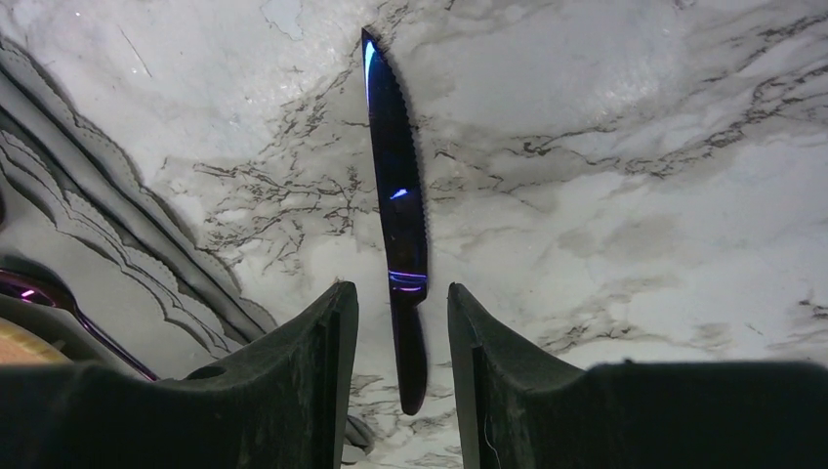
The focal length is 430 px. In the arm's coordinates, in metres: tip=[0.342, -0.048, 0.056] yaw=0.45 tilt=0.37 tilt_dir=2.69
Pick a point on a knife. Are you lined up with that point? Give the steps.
Knife: at (394, 168)
Spot straight below the gripper: (425, 230)
Error right in the image ~ -0.012 m
Error up in the image ~ 0.029 m
Image right, in the arm's axes = (cos(yaw), sin(yaw)) = (cos(0.45), sin(0.45)) = (0.900, 0.435)
Image up, in the arm's axes = (-sin(yaw), cos(yaw)) = (-0.435, 0.900)
Move = error right * image right + error up * image up = -0.012 * (0.900, 0.435) + 0.029 * (-0.435, 0.900) = (-0.023, 0.021) m
Goal = tip + move = (0.342, -0.048) + (-0.023, 0.021) = (0.319, -0.027) m
Distance to move = sqrt((-0.023)**2 + 0.021**2) = 0.031 m
Lined up (within 0.02 m)? 0.031 >= 0.02, so no
